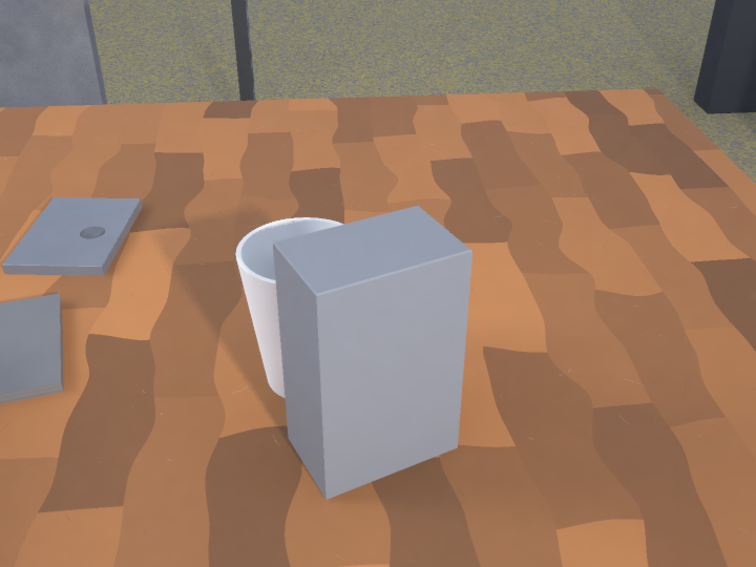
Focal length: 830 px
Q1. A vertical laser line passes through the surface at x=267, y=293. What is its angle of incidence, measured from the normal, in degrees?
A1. 83°

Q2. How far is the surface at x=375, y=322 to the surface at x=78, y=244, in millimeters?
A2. 367 mm

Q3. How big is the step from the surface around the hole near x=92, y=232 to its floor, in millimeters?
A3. 6 mm

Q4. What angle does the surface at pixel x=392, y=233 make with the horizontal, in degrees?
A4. 0°

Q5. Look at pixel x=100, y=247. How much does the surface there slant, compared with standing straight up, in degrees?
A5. 90°

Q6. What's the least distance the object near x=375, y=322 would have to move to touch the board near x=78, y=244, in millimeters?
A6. 245 mm

